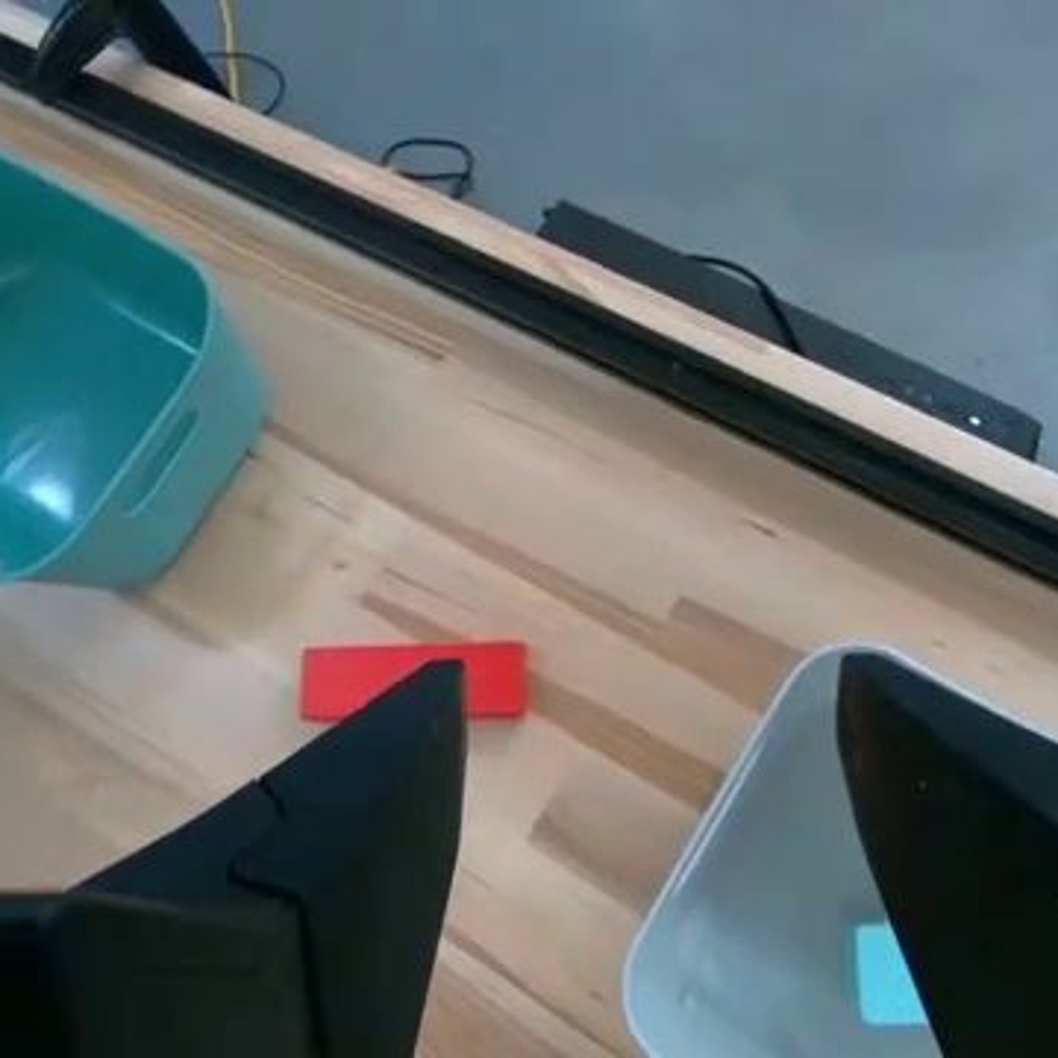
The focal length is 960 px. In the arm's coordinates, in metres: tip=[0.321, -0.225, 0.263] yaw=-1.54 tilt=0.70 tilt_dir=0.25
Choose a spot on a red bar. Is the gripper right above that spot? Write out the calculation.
Red bar: at (351, 674)
Spot straight below the gripper: (727, 795)
Error right in the image ~ -0.149 m
Error up in the image ~ 0.050 m
Image right, in the arm's axes = (cos(yaw), sin(yaw)) = (cos(-1.54), sin(-1.54)) = (0.031, -1.000)
Image up, in the arm's axes = (-sin(yaw), cos(yaw)) = (1.000, 0.031)
Move = error right * image right + error up * image up = -0.149 * (0.031, -1.000) + 0.050 * (1.000, 0.031) = (0.045, 0.151) m
Goal = tip + move = (0.321, -0.225) + (0.045, 0.151) = (0.366, -0.074) m
Length of the move = sqrt(0.045**2 + 0.151**2) = 0.158 m
Lined up (within 0.02 m)? 0.158 >= 0.02, so no
